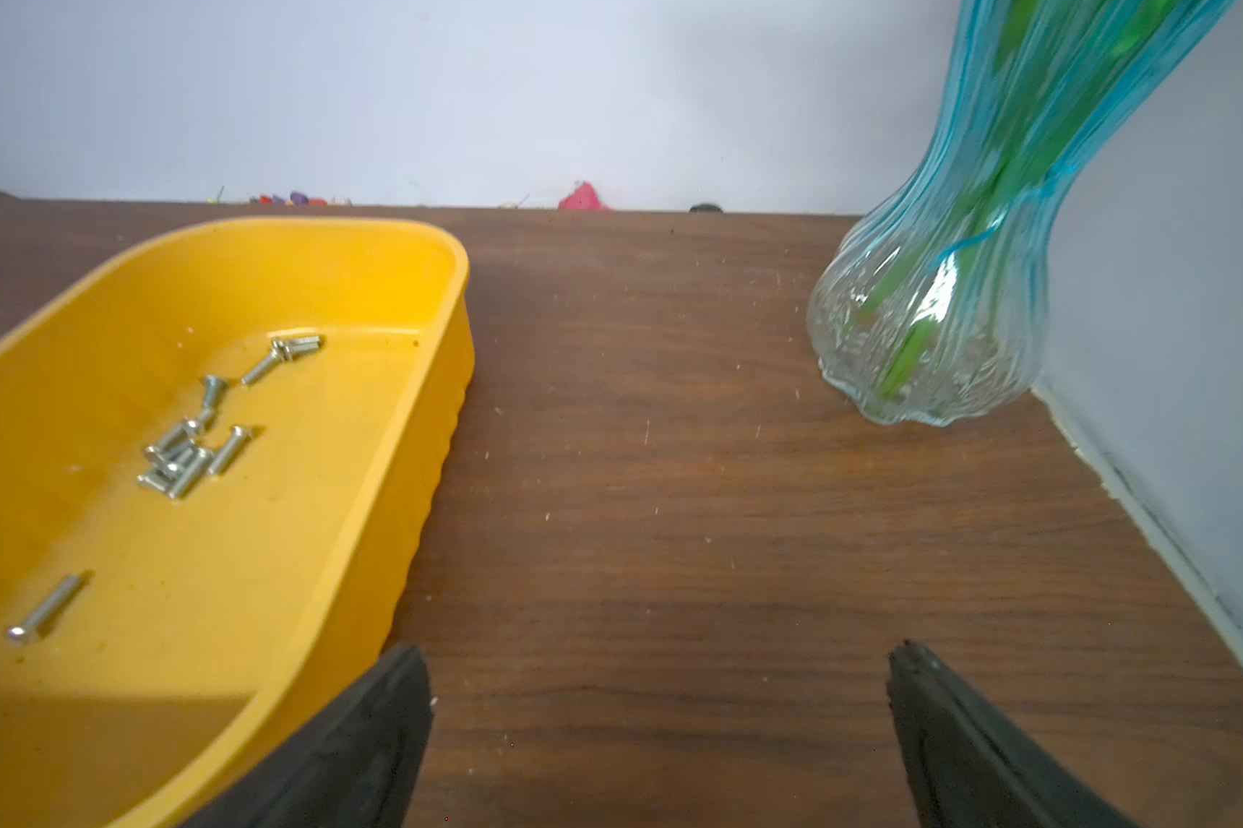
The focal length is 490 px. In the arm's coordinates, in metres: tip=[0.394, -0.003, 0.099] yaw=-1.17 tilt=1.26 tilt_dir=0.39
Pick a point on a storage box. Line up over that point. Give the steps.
Storage box: pixel (439, 428)
Where the gripper would land: (644, 784)
Error right in the image ≈ -0.093 m
Error up in the image ≈ 0.114 m
Image right, in the arm's axes = (cos(yaw), sin(yaw)) = (cos(-1.17), sin(-1.17)) = (0.390, -0.921)
Image up, in the arm's axes = (-sin(yaw), cos(yaw)) = (0.921, 0.390)
Move = error right × image right + error up × image up = -0.093 × (0.390, -0.921) + 0.114 × (0.921, 0.390) = (0.069, 0.130) m
Target = tip + move = (0.394, -0.003) + (0.069, 0.130) = (0.463, 0.127) m
Distance to move = √(0.069² + 0.130²) = 0.147 m
Lined up to begin with (within 0.02 m)? 0.147 ≥ 0.02, so no
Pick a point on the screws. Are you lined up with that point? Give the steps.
Screws: pixel (181, 451)
Where the gripper would land: (644, 784)
Error right in the image ≈ -0.225 m
Error up in the image ≈ 0.118 m
Image right, in the arm's axes = (cos(yaw), sin(yaw)) = (cos(-1.17), sin(-1.17)) = (0.390, -0.921)
Image up, in the arm's axes = (-sin(yaw), cos(yaw)) = (0.921, 0.390)
Move = error right × image right + error up × image up = -0.225 × (0.390, -0.921) + 0.118 × (0.921, 0.390) = (0.021, 0.253) m
Target = tip + move = (0.394, -0.003) + (0.021, 0.253) = (0.415, 0.250) m
Distance to move = √(0.021² + 0.253²) = 0.254 m
Lined up (within 0.02 m)? 0.254 ≥ 0.02, so no
